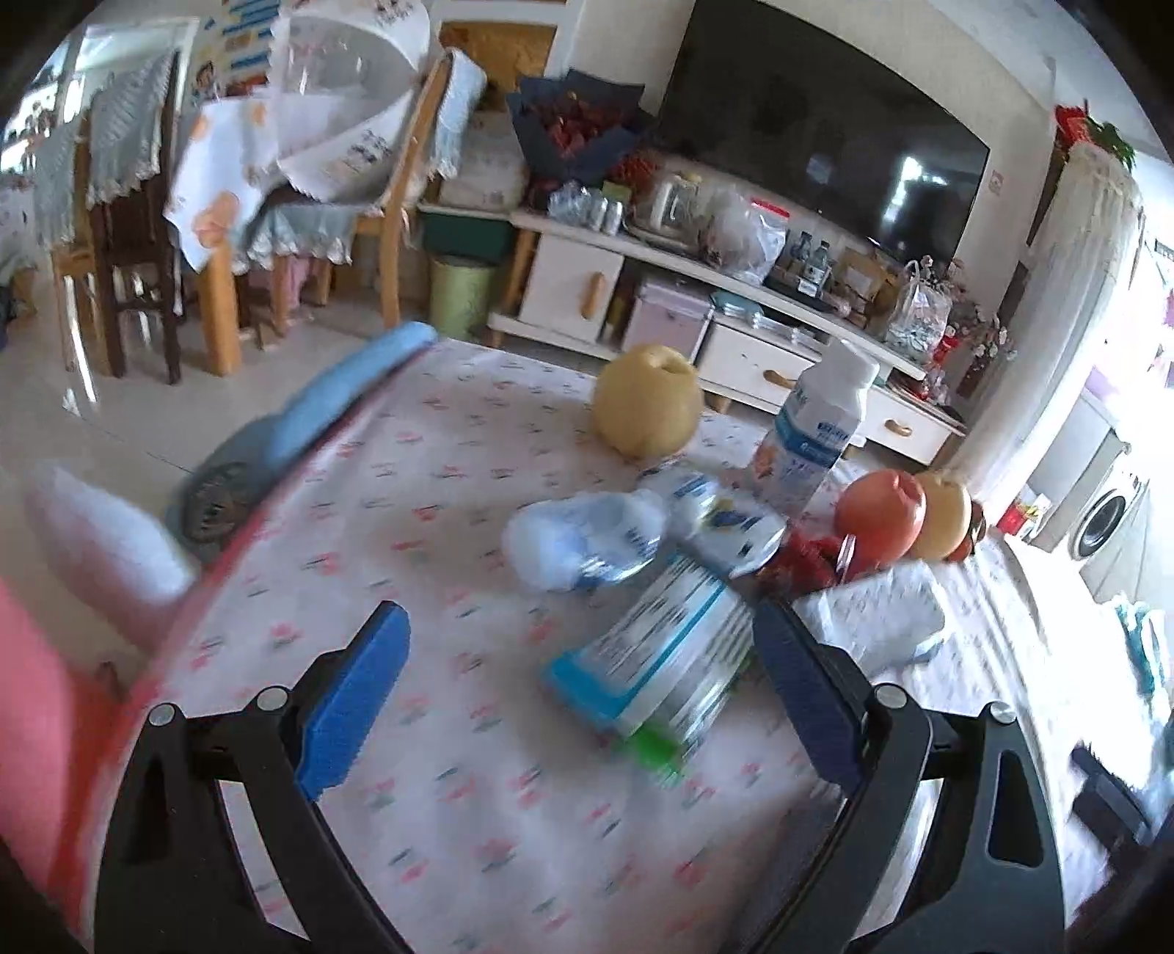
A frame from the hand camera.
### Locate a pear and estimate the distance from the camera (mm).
(646, 401), 286 millimetres

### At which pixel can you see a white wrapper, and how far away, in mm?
(874, 617), 194 millimetres

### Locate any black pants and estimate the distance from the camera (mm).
No black pants in this image.

